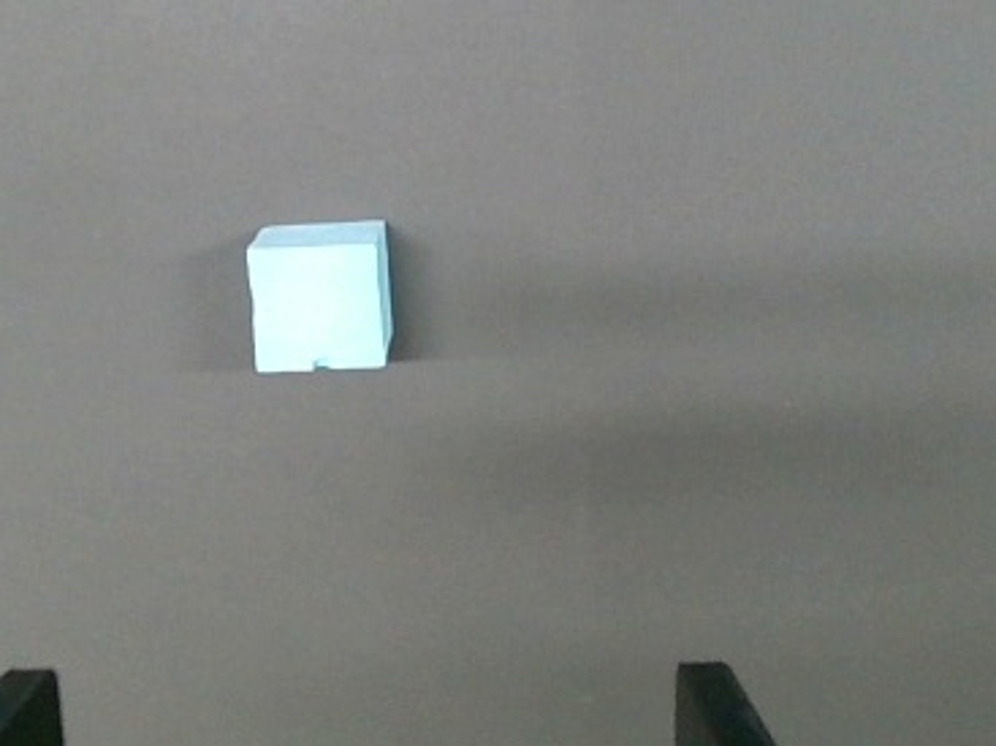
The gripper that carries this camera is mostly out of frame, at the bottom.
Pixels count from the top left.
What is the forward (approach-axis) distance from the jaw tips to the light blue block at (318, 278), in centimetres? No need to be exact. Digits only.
31
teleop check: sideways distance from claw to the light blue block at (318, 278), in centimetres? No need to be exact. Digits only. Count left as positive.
+4
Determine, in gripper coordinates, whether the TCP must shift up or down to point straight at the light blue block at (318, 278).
up
